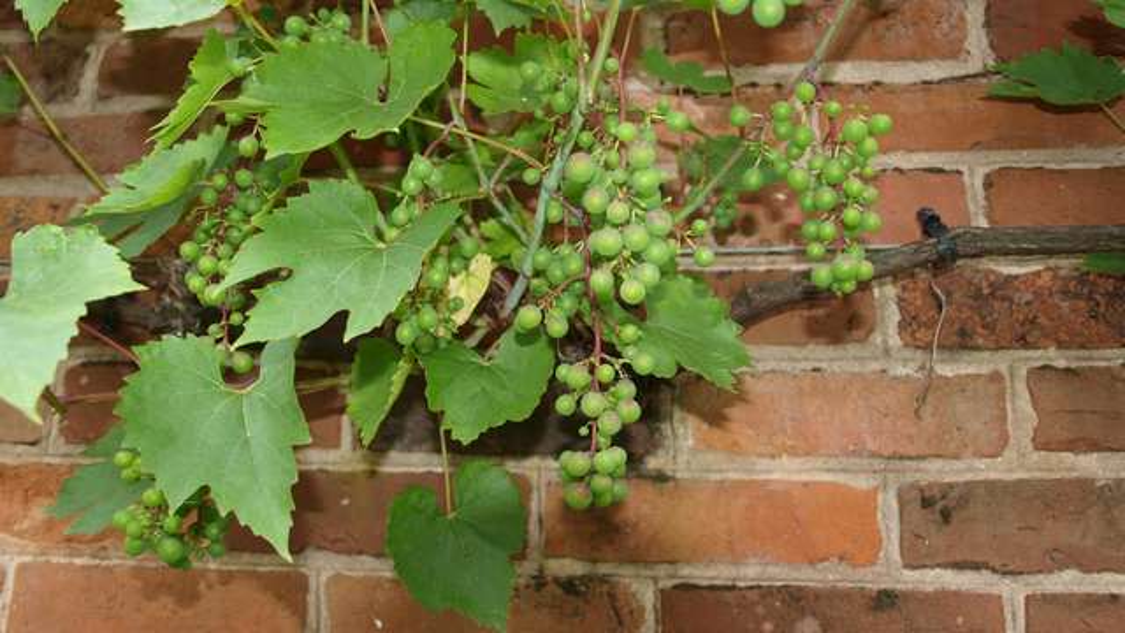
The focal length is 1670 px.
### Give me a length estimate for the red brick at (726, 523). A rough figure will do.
22cm.

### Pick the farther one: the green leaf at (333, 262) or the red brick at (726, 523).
The red brick.

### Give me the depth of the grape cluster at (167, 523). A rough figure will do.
102cm.

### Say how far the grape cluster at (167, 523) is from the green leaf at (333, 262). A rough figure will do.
23cm.

